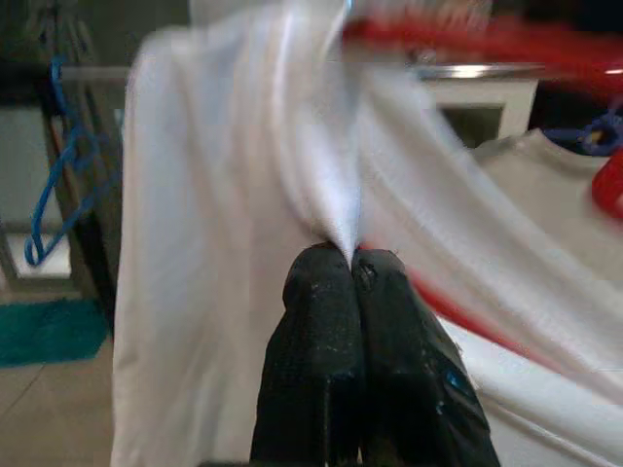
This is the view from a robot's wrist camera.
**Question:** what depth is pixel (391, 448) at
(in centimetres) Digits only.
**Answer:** 5.8

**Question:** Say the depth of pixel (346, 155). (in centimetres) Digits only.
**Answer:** 9.7

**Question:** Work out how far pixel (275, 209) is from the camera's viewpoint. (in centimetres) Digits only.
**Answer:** 10.2

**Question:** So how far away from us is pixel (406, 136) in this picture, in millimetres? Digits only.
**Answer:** 102

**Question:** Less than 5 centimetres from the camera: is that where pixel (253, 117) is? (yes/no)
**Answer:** no

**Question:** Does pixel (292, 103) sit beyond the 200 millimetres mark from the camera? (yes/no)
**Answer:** no

